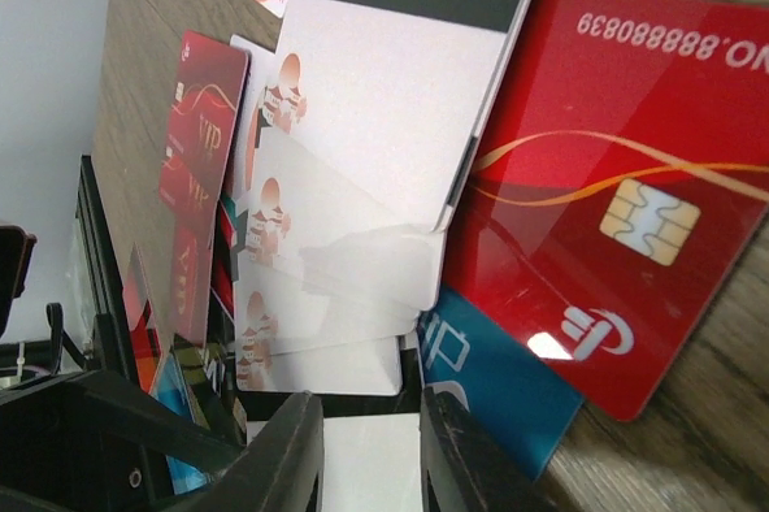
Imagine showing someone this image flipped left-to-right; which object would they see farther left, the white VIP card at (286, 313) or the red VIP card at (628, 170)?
the red VIP card
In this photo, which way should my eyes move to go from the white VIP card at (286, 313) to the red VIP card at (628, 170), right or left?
right
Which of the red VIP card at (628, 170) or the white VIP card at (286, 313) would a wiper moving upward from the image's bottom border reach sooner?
the white VIP card
